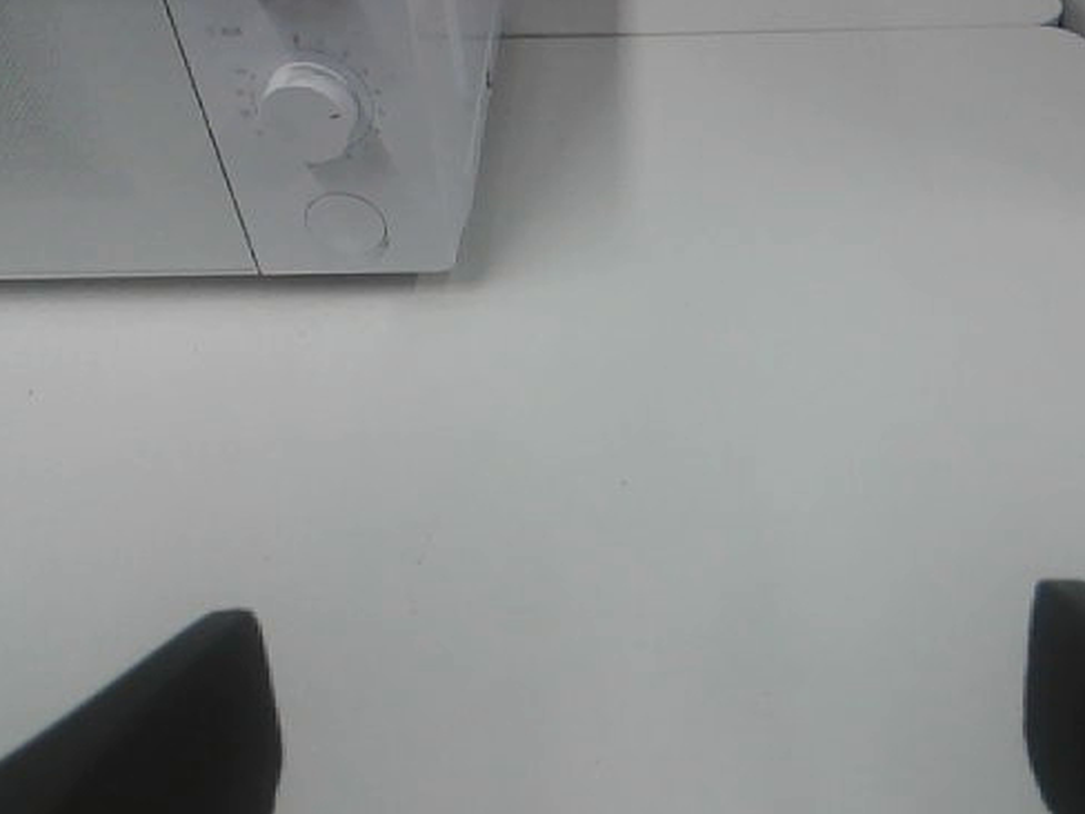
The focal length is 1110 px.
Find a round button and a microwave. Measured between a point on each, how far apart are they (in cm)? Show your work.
Round button: pixel (343, 221), depth ≈ 50.2 cm
Microwave: pixel (178, 78), depth ≈ 45.5 cm
Offset in the image plane ≈ 7.4 cm
Depth offset = 50.2 − 45.5 = 4.7 cm
Distance = √(offset in the image plane² + depth offset²) = √(7.4² + 4.7²) = 8.8 cm
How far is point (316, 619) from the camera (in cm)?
40.7
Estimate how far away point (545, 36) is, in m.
0.711
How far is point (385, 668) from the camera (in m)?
0.394
